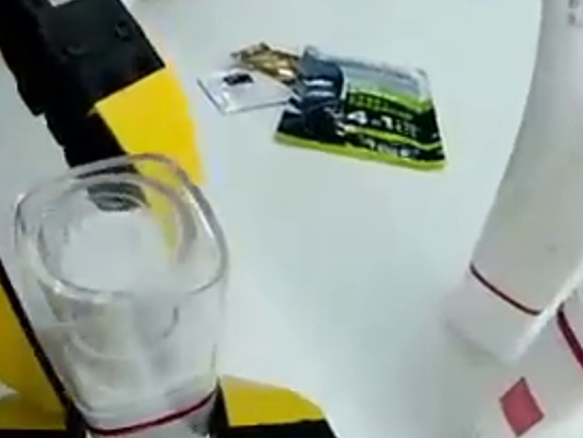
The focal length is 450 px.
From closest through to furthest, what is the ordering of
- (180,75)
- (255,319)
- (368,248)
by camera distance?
(255,319) → (368,248) → (180,75)

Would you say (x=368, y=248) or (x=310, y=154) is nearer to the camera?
(x=368, y=248)

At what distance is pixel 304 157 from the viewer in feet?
0.93

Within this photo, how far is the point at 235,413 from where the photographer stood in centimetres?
9.2

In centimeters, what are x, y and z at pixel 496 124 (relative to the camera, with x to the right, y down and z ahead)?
(17.5, -7.1, 34.0)

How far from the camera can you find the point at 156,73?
86 mm

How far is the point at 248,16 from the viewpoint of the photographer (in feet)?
1.59

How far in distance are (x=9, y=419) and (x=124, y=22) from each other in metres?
0.09

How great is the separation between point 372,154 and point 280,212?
85 millimetres

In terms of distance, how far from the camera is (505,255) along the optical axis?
16.3 cm

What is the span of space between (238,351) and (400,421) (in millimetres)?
73

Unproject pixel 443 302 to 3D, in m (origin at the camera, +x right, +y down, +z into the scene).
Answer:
(0.075, 0.040, 0.207)

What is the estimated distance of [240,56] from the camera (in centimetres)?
38.1

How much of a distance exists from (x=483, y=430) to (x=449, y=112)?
0.895ft

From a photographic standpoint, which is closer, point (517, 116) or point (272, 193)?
point (272, 193)

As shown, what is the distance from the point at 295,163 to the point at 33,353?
22.2cm

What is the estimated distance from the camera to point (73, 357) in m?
0.07

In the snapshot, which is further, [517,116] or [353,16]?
[353,16]

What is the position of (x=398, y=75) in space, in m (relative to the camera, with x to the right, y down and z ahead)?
(0.101, -0.123, 0.383)

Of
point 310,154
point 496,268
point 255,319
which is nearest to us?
point 496,268

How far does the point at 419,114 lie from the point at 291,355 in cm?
22.9

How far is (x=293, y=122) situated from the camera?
1.020ft

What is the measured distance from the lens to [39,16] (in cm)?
7.1
